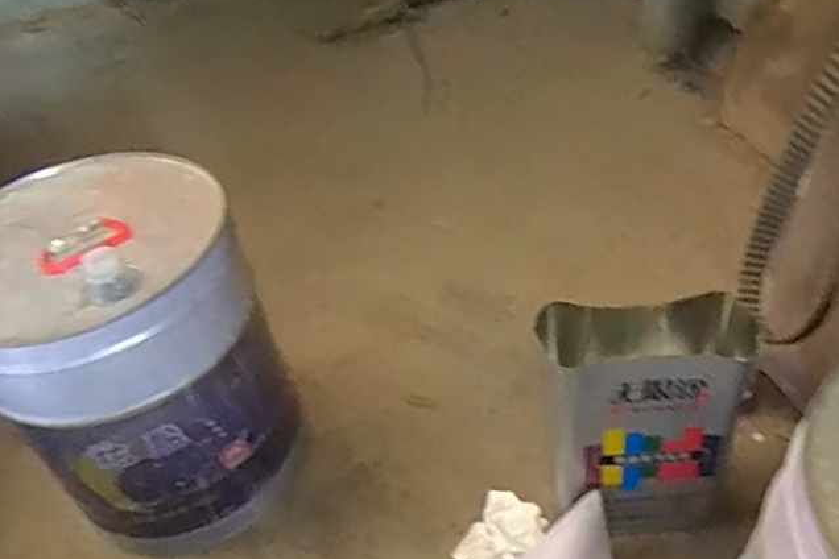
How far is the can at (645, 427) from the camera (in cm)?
76.4
